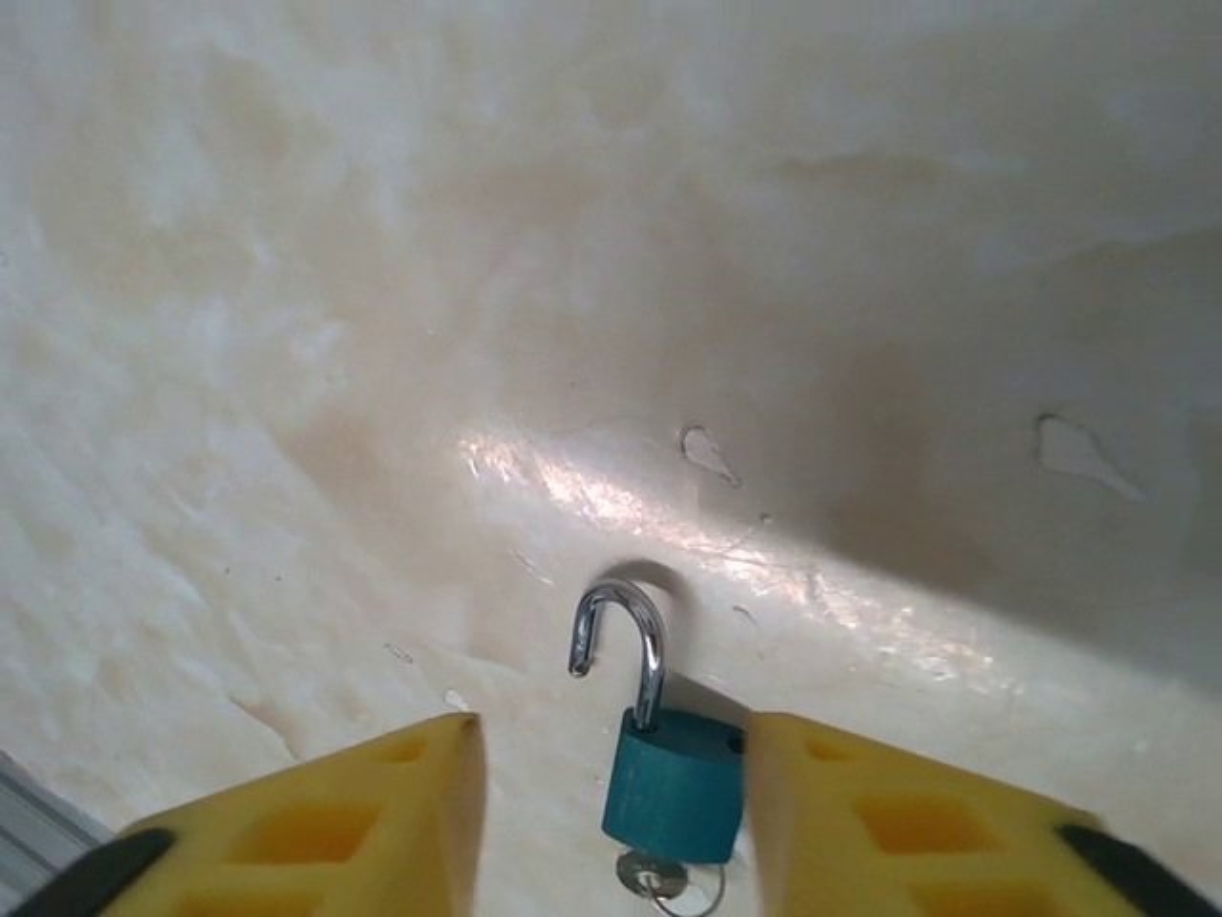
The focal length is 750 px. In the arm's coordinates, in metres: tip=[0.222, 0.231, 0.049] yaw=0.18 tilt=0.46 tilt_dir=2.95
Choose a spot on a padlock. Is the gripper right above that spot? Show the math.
Padlock: at (673, 780)
Going straight down, the gripper lands at: (714, 609)
Error right in the image ≈ -0.003 m
Error up in the image ≈ -0.028 m
Image right, in the arm's axes = (cos(yaw), sin(yaw)) = (cos(0.18), sin(0.18)) = (0.984, 0.179)
Image up, in the arm's axes = (-sin(yaw), cos(yaw)) = (-0.179, 0.984)
Move = error right · image right + error up · image up = -0.003 · (0.984, 0.179) + (-0.028) · (-0.179, 0.984) = (0.002, -0.028) m
Target = tip + move = (0.222, 0.231) + (0.002, -0.028) = (0.224, 0.203) m
Length of the move = √(0.002² + (-0.028)²) = 0.028 m
Lined up (within 0.02 m)? 0.028 ≥ 0.02, so no
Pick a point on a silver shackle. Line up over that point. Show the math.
Silver shackle: at (653, 667)
Going straight down, the gripper lands at: (714, 609)
Error right in the image ≈ -0.008 m
Error up in the image ≈ -0.010 m
Image right, in the arm's axes = (cos(yaw), sin(yaw)) = (cos(0.18), sin(0.18)) = (0.984, 0.179)
Image up, in the arm's axes = (-sin(yaw), cos(yaw)) = (-0.179, 0.984)
Move = error right · image right + error up · image up = -0.008 · (0.984, 0.179) + (-0.010) · (-0.179, 0.984) = (-0.006, -0.011) m
Target = tip + move = (0.222, 0.231) + (-0.006, -0.011) = (0.216, 0.220) m
Length of the move = √((-0.006)² + (-0.011)²) = 0.013 m
Lined up before moving (within 0.02 m)? 0.013 < 0.02, so yes
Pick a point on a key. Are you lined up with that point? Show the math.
Key: at (653, 881)
Going straight down, the gripper lands at: (714, 609)
Error right in the image ≈ -0.009 m
Error up in the image ≈ -0.058 m
Image right, in the arm's axes = (cos(yaw), sin(yaw)) = (cos(0.18), sin(0.18)) = (0.984, 0.179)
Image up, in the arm's axes = (-sin(yaw), cos(yaw)) = (-0.179, 0.984)
Move = error right · image right + error up · image up = -0.009 · (0.984, 0.179) + (-0.058) · (-0.179, 0.984) = (0.002, -0.059) m
Target = tip + move = (0.222, 0.231) + (0.002, -0.059) = (0.224, 0.172) m
Length of the move = √(0.002² + (-0.059)²) = 0.059 m
Lined up (within 0.02 m)? 0.059 ≥ 0.02, so no
